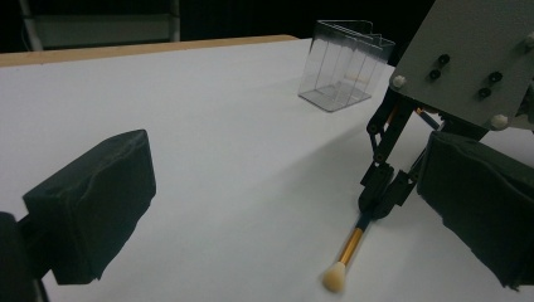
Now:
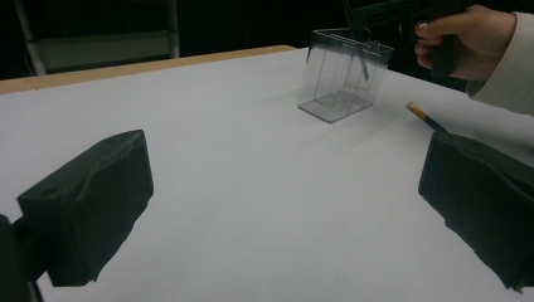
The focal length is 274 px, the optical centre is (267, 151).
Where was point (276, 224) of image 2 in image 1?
[273, 204]
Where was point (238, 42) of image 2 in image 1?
[240, 29]
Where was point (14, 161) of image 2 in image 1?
[22, 132]
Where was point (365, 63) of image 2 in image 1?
[366, 56]
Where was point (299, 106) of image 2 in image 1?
[299, 94]
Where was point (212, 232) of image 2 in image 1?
[212, 207]
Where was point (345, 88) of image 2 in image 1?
[346, 80]
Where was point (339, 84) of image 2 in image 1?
[340, 75]
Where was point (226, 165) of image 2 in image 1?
[227, 147]
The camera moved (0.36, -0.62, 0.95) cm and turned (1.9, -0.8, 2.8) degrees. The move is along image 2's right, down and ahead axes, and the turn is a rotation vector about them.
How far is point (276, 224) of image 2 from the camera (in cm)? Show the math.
Match in image 1: (273, 204)
Lens distortion: small
With the camera's turn undone = (273, 204) rotated by (-1.9, 0.8, -2.8) degrees = (280, 213)
Parallax in y = 213 - 224 = -11 px
Pixels from centre = 213 - 151 = 62 px
Depth = (focal length * move down - pixels from centre * move ahead) / parallax = (274 * (-0.62) - 62 * 0.95) / (-11) = (-169.88 - 58.9) / (-11) = -228.78 / (-11) = 20.8 cm
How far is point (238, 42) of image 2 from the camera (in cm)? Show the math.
Match in image 1: (240, 29)
Lens distortion: small
With the camera's turn undone = (240, 29) rotated by (-1.9, 0.8, -2.8) degrees = (239, 41)
Parallax in x = 239 - 238 = 1 px, too small to triangulate
Depth by eye: about 190.0 cm
